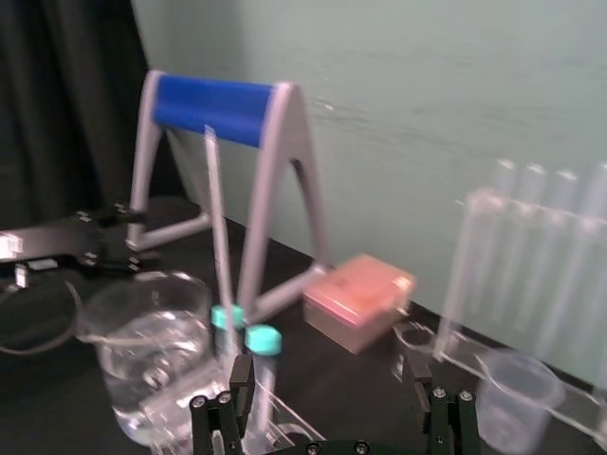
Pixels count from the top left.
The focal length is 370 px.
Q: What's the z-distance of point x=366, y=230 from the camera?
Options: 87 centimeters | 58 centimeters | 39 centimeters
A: 87 centimeters
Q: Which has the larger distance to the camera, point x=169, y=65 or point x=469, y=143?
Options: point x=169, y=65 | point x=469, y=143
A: point x=169, y=65
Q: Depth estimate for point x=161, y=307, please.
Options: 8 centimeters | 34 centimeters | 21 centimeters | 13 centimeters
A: 34 centimeters
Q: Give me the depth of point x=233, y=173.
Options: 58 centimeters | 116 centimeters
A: 116 centimeters
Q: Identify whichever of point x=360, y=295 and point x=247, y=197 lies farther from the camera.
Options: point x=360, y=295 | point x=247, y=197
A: point x=247, y=197
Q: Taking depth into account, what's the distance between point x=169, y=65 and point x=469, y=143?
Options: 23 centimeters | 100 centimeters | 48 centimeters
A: 100 centimeters
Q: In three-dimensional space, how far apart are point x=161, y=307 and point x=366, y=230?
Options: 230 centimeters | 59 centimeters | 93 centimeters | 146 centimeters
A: 59 centimeters
